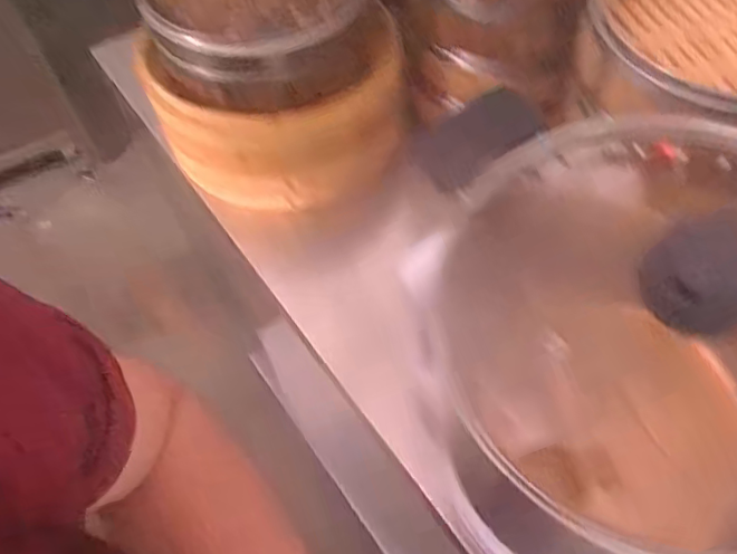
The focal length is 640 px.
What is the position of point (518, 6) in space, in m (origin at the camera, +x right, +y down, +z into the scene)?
(0.143, -0.256, 0.603)

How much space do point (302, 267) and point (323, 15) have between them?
27.3cm

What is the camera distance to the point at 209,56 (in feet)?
2.025

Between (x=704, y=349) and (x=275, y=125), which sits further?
(x=275, y=125)

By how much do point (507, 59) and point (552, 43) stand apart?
49mm

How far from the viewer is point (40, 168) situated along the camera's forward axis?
83.69 inches

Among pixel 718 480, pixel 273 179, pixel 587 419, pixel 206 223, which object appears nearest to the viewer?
pixel 718 480

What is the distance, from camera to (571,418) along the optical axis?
0.511 metres

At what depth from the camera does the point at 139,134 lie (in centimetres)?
201.3

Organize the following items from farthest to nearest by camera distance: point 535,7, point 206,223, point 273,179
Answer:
point 206,223 → point 273,179 → point 535,7

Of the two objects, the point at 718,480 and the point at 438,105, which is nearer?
the point at 718,480

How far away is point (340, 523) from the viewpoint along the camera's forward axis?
170.0cm

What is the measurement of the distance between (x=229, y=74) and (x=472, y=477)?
1.407ft

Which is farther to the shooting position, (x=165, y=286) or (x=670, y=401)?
(x=165, y=286)

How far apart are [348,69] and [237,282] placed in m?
1.511

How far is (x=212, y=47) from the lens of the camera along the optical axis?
1.983ft

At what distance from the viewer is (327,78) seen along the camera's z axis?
2.135 ft

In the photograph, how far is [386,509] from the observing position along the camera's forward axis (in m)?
1.639

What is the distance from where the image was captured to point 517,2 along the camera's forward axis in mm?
599

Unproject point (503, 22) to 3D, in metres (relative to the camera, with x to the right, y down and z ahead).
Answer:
(0.132, -0.247, 0.621)

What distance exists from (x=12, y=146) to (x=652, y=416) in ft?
6.948

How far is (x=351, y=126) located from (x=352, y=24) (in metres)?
0.094

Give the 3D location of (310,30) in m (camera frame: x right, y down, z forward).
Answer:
(-0.050, -0.226, 0.612)
